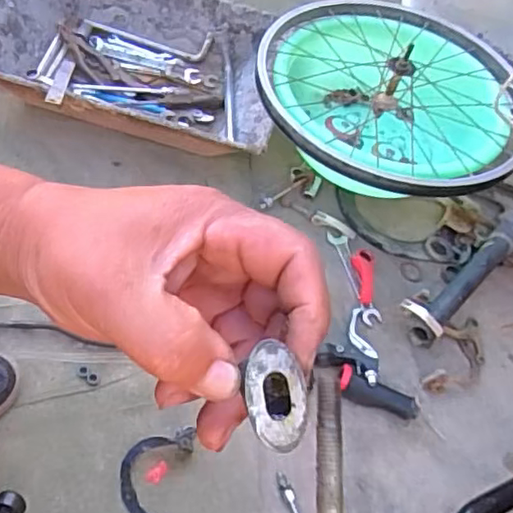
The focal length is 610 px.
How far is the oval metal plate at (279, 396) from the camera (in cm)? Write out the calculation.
Opposite edges: (263, 339), (290, 451)
Actual size ≈ 3.9 cm
Size in the image = √((290 - 263)² + (451 - 339)²) = 115 px
Distance from the camera = focal length · actual size / size in the image = 610 · 3.9 / 115 = 20.7 cm
